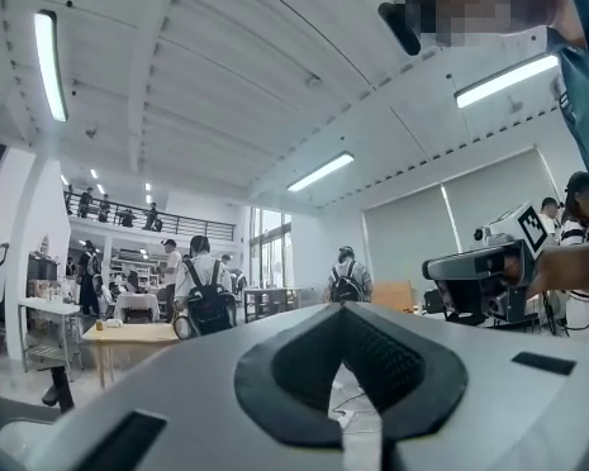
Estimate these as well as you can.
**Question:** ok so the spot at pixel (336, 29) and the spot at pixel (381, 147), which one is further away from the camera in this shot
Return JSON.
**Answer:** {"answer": "spot at pixel (381, 147)"}

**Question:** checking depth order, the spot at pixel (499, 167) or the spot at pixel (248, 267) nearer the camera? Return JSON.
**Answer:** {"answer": "spot at pixel (499, 167)"}

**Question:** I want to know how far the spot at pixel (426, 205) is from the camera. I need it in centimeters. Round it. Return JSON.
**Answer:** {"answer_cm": 277}

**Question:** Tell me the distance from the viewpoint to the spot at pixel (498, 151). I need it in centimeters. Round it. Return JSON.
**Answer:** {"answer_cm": 164}

